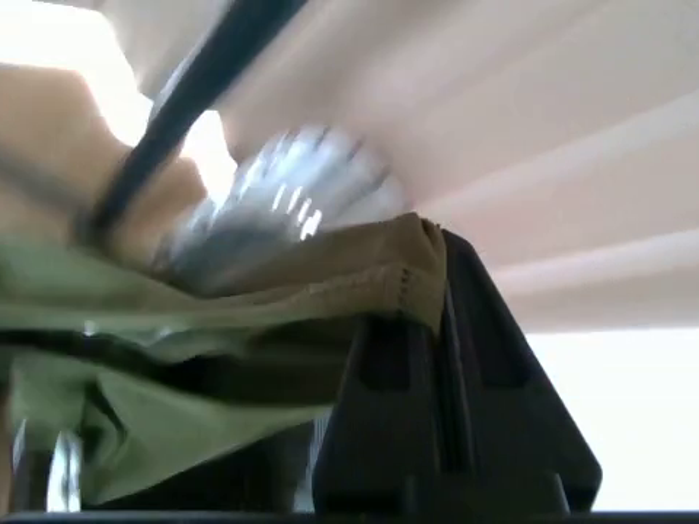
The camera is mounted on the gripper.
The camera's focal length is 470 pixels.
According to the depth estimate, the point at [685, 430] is 64.9 cm from the camera.
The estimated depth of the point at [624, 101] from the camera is 49.1 cm.
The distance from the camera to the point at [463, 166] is 67.3 cm.
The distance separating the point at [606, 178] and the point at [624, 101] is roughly 14.1 cm.
